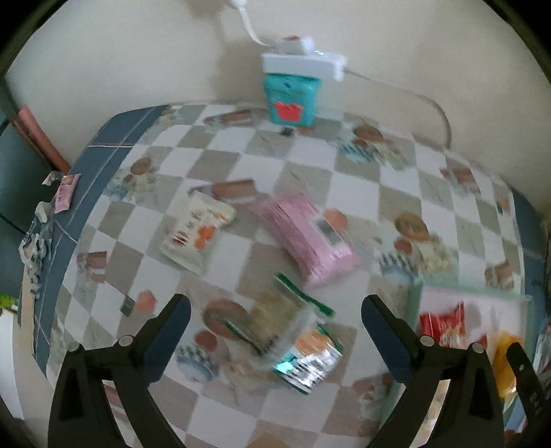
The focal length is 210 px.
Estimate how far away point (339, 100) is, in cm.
30.3
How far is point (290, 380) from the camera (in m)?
0.139
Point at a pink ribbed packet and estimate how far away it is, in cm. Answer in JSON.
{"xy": [320, 251], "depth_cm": 18.5}
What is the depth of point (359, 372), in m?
0.167
